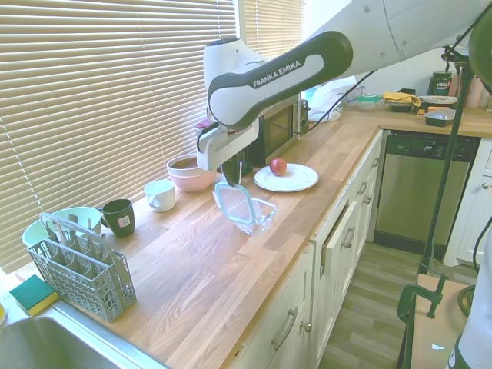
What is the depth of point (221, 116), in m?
0.520
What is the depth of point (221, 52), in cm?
56.7
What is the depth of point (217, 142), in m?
0.658
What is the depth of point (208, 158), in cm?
65.1
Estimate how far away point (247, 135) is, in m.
0.746
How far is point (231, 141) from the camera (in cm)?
69.7
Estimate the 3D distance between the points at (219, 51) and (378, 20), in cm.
28.7
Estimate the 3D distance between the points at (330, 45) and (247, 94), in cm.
14.3
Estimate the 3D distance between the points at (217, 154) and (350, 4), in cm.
37.8
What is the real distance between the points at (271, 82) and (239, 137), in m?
0.271
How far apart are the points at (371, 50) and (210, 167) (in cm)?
38.7
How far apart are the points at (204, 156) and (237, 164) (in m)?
0.135
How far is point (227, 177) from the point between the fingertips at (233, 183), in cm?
2.5
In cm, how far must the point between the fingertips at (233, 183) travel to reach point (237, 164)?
6.0
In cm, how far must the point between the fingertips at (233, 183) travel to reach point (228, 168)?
6.1
